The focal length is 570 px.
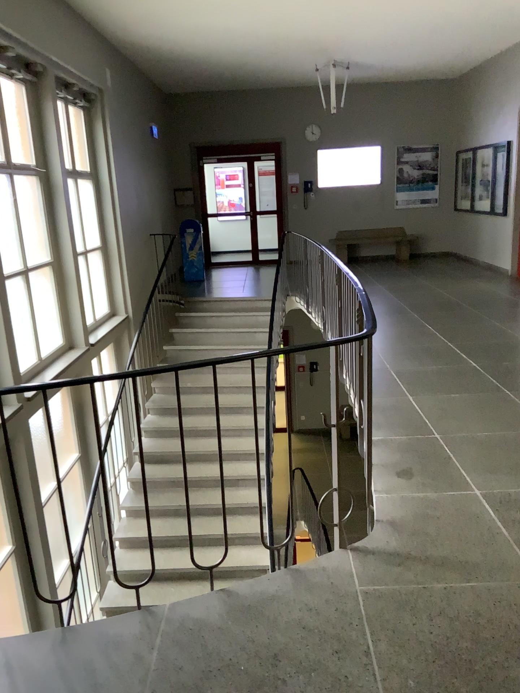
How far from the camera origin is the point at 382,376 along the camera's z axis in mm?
4559

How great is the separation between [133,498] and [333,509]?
2.86 ft

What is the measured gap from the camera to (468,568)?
7.40 feet

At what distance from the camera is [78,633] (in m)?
2.01

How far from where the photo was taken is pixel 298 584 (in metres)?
2.21

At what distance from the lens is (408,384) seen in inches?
172

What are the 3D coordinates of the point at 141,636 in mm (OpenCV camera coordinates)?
(-407, 1026, 1983)

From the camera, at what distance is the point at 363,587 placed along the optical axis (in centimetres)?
218

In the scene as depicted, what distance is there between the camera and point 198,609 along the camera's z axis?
2094mm

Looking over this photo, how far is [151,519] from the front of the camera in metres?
2.11

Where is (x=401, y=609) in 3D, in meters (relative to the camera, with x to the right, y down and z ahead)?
(0.51, 0.97, 2.06)

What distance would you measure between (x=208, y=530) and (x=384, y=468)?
1.26 metres

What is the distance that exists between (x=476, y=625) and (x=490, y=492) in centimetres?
95

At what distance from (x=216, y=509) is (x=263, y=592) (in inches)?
14.1

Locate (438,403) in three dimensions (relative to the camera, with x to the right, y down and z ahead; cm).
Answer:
(125, 45, 399)

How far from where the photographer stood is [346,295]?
4012 millimetres
